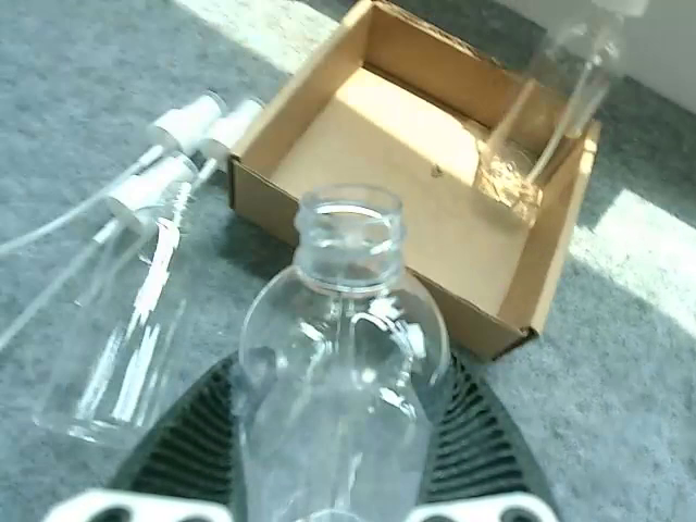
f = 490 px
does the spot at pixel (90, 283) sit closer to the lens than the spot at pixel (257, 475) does Nope
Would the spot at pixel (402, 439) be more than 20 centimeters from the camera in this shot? Nope
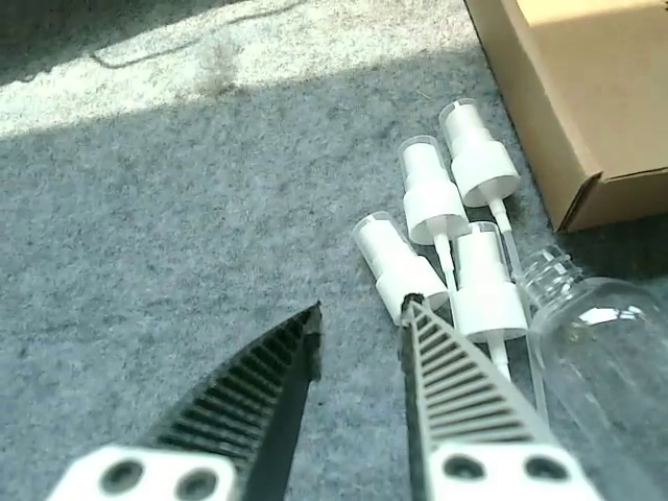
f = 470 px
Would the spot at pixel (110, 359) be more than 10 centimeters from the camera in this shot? Yep
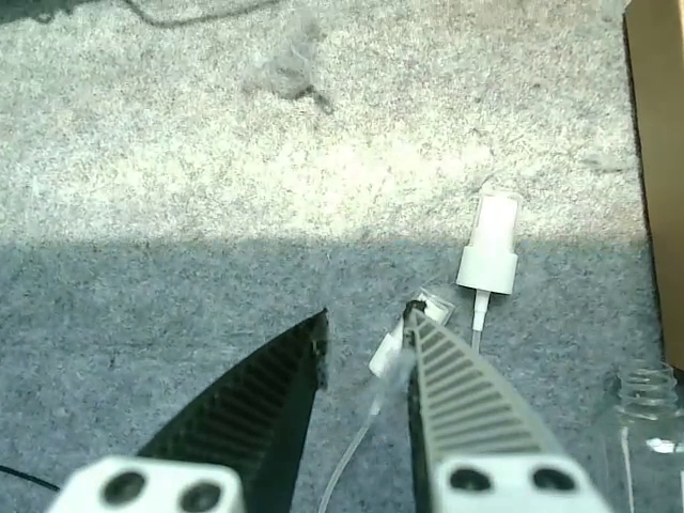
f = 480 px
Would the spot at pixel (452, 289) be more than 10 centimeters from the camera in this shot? Yep
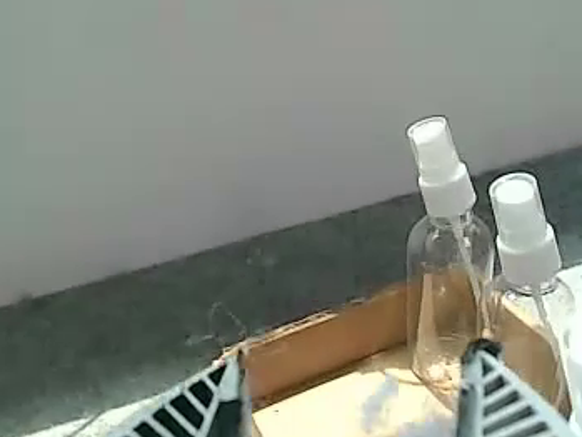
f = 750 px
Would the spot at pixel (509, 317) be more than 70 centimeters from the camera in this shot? Nope
